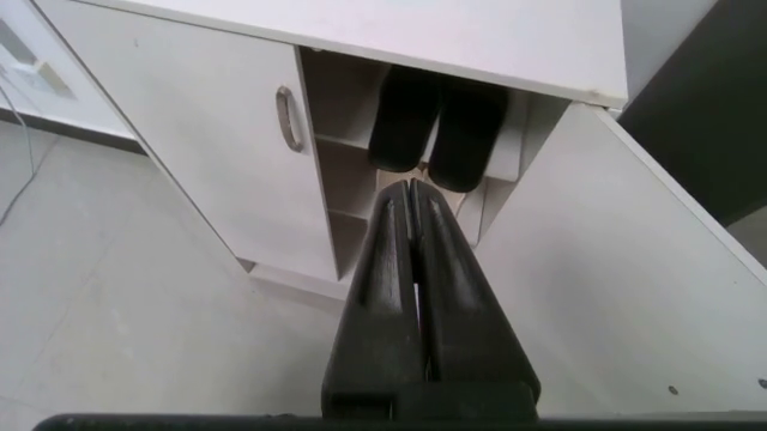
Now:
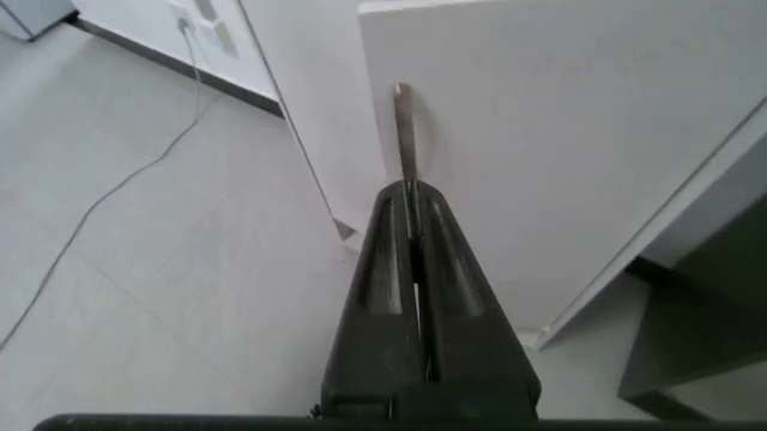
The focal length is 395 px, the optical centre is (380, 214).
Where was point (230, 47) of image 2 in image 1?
[63, 88]
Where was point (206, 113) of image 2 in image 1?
[46, 162]
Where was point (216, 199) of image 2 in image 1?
[89, 259]
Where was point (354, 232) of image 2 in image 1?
[255, 265]
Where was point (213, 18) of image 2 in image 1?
[33, 61]
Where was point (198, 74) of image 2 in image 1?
[21, 119]
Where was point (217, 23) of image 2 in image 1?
[39, 66]
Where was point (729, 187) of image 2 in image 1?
hidden
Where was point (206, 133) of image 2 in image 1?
[53, 186]
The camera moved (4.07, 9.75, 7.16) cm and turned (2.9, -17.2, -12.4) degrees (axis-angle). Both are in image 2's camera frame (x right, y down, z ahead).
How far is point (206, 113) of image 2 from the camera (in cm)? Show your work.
In image 1: (46, 162)
Lens distortion: small
Corrected for the turn = (46, 162) rotated by (-2.9, 17.2, 12.4) degrees = (226, 142)
Shift in y = 142 - 113 = 29 px
Pixels from centre = 142 - 214 = -72 px
Depth = (focal length * move down - pixels from centre * move ahead) / shift = (395 * 9.75 - (-72) * 7.16) / 29 = (3851.25 - (-515.52)) / 29 = 4366.77 / 29 = 150.6 cm
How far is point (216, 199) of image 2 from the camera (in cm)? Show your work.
In image 1: (89, 259)
Lens distortion: small
Corrected for the turn = (89, 259) rotated by (-2.9, 17.2, 12.4) degrees = (237, 228)
Shift in y = 228 - 199 = 29 px
Pixels from centre = 228 - 214 = 14 px
Depth = (focal length * move down - pixels from centre * move ahead) / shift = (395 * 9.75 - 14 * 7.16) / 29 = (3851.25 - 100.24) / 29 = 3751.01 / 29 = 129.3 cm
